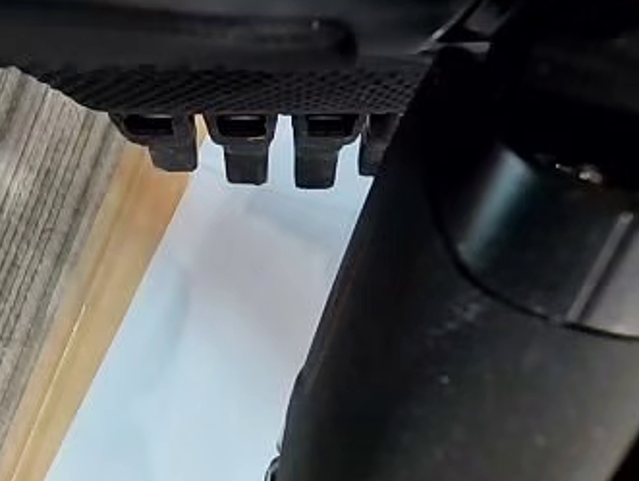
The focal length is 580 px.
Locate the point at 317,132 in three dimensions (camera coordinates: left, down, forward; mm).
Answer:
(0, -29, 161)

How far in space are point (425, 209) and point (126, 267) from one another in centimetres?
48.1

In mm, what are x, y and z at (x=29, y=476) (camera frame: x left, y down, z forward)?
(241, 197, 491)

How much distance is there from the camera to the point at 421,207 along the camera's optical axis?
6.4cm

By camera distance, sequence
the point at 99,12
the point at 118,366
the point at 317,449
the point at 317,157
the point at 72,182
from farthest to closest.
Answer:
the point at 72,182 > the point at 118,366 > the point at 317,157 > the point at 317,449 > the point at 99,12

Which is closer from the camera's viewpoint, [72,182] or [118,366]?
[118,366]

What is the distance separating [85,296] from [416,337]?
559 mm

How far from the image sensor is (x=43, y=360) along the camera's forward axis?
566mm

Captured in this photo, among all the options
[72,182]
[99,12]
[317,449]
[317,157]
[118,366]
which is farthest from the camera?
[72,182]

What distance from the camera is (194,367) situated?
356mm

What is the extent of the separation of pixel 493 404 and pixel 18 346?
58.0 centimetres

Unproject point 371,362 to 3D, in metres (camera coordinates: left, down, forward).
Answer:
(-0.006, 0.015, 0.072)

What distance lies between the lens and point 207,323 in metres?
0.363

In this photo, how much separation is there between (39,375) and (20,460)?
76 mm

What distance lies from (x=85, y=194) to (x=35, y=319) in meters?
0.129

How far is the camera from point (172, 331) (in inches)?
15.67

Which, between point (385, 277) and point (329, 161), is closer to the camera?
point (385, 277)

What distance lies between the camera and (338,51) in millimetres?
63

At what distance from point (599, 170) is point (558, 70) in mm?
11

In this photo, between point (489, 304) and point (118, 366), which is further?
point (118, 366)

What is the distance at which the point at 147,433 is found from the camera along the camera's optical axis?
0.367 metres

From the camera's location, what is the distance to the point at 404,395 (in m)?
0.070

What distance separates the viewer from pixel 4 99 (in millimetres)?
504
